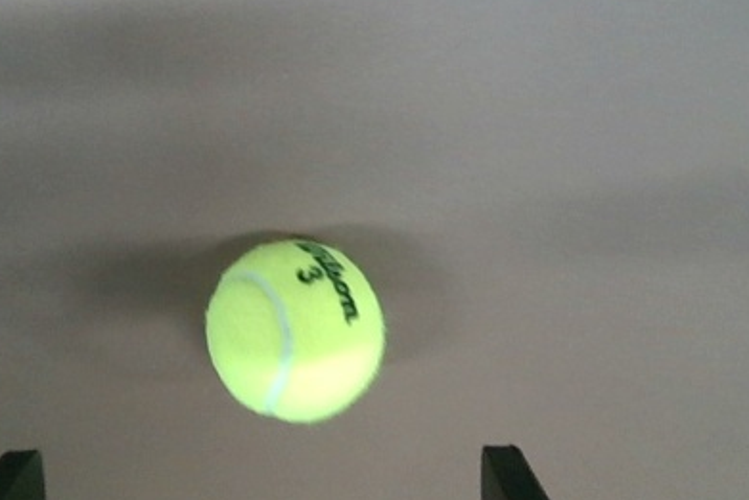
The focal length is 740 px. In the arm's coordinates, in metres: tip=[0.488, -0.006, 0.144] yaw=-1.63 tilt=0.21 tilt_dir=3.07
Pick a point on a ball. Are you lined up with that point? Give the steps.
Ball: pixel (297, 328)
Going straight down, the gripper lands at: (279, 269)
Error right in the picture ≈ 0.007 m
Error up in the picture ≈ -0.017 m
Picture right, in the arm's axes = (cos(yaw), sin(yaw)) = (cos(-1.63), sin(-1.63)) = (-0.059, -0.998)
Picture up, in the arm's axes = (-sin(yaw), cos(yaw)) = (0.998, -0.059)
Move = error right × picture right + error up × picture up = 0.007 × (-0.059, -0.998) + (-0.017) × (0.998, -0.059) = (-0.017, -0.006) m
New position = tip + move = (0.488, -0.006) + (-0.017, -0.006) = (0.471, -0.012) m
Distance to move = √((-0.017)² + (-0.006)²) = 0.018 m
Lined up (within 0.02 m)? 0.018 < 0.02, so yes
